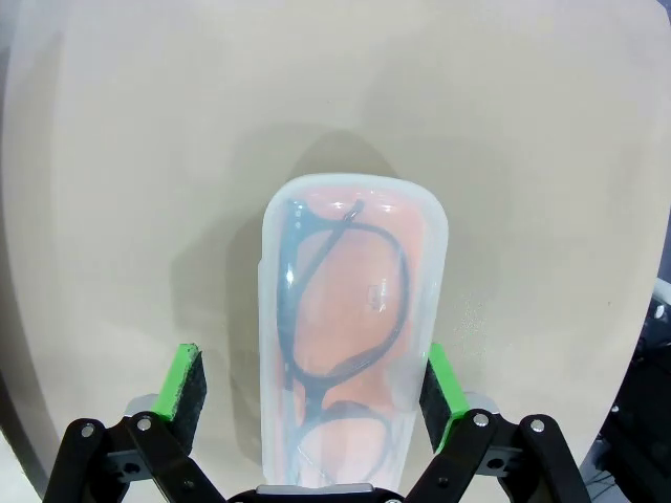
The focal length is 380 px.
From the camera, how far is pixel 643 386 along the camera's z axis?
3.316 ft

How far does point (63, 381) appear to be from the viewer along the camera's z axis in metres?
0.155

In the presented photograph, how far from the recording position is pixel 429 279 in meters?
0.129

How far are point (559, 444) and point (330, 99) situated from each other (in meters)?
0.135

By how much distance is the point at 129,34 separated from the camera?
0.116 meters

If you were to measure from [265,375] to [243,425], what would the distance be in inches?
2.07

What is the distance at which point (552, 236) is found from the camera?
15.4 cm

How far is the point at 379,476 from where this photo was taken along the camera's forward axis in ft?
0.499

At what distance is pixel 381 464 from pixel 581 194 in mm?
153

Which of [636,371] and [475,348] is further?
[636,371]

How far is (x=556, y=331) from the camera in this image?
0.554 ft

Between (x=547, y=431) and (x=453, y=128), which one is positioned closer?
(x=547, y=431)

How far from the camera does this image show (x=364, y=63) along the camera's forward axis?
0.129 metres

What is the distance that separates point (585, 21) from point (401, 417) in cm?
20.0

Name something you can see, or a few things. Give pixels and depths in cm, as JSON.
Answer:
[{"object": "pink case", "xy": [351, 314], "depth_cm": 12.9}]

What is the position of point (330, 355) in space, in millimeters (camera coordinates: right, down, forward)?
(-2, 34, 132)

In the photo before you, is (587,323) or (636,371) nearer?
(587,323)

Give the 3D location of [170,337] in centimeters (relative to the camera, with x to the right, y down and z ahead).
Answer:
(-7.2, 3.4, 15.3)
